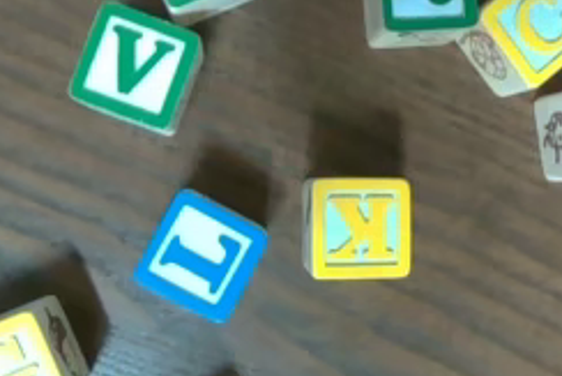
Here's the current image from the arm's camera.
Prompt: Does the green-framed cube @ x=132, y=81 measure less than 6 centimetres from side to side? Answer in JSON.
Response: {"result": true}

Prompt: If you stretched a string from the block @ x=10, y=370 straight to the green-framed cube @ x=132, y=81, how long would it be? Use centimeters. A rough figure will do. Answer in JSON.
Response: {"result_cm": 9}

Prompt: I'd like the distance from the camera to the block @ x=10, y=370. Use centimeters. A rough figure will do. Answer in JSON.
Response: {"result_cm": 21}

